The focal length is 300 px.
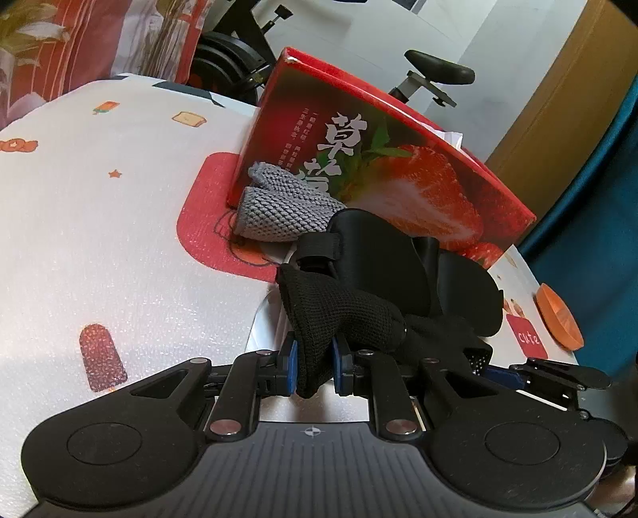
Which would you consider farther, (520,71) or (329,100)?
(520,71)

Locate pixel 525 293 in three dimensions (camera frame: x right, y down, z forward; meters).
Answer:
(0.404, 0.049, 0.464)

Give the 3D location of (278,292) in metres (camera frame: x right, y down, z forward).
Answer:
(-0.024, 0.016, 0.200)

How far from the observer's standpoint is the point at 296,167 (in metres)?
0.22

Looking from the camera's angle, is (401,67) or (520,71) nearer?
(520,71)

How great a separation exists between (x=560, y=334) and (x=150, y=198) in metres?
0.61

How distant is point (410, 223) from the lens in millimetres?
261

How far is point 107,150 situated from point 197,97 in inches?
9.89

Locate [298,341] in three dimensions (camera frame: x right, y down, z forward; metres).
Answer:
(-0.007, 0.032, 0.127)

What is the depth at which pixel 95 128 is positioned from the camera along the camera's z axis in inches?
8.92

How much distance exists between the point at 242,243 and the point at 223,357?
9.4 centimetres

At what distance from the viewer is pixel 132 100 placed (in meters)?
0.30

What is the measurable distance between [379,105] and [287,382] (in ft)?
0.61

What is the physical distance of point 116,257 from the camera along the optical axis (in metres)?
0.15

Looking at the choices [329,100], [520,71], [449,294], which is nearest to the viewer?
[329,100]

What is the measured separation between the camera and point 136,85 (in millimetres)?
346

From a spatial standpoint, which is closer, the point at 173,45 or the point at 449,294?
the point at 449,294

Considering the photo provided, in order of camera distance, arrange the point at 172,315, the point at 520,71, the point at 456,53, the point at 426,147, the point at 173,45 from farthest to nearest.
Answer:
the point at 456,53 > the point at 520,71 > the point at 173,45 > the point at 426,147 > the point at 172,315

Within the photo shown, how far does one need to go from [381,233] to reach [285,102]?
0.11 metres

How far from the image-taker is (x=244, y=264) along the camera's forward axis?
0.20 meters

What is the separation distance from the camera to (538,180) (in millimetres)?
697

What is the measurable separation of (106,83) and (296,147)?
383 millimetres

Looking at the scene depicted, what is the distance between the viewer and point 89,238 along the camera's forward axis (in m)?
0.15
